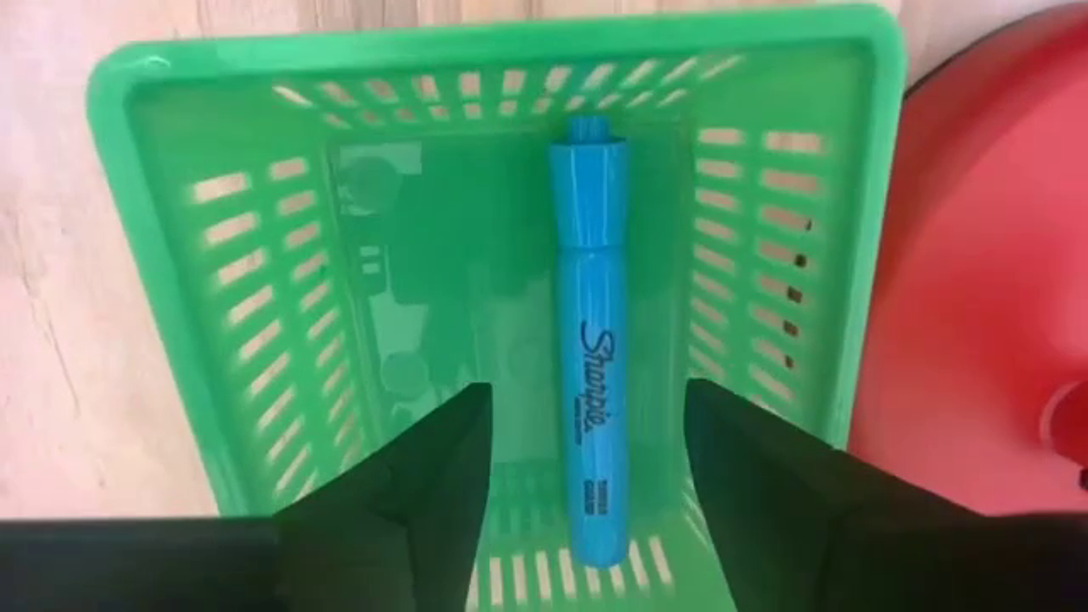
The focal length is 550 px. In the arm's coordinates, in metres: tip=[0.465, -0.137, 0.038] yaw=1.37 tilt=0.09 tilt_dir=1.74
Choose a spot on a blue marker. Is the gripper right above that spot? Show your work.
Blue marker: at (590, 342)
Spot straight below the gripper: (574, 354)
Offset right in the picture: about 0.004 m
Offset up in the picture: about 0.003 m
Picture right, in the arm's axes = (cos(yaw), sin(yaw)) = (cos(1.37), sin(1.37)) = (0.199, 0.980)
Picture up, in the arm's axes = (-sin(yaw), cos(yaw)) = (-0.980, 0.199)
Move = offset right * picture right + offset up * picture up = 0.004 * (0.199, 0.980) + 0.003 * (-0.980, 0.199) = (-0.002, 0.005) m
New position = tip + move = (0.465, -0.137) + (-0.002, 0.005) = (0.463, -0.132) m
Length of the move = sqrt((-0.002)^2 + 0.005^2) = 0.005 m
Lined up (within 0.02 m)? 0.005 < 0.02, so yes
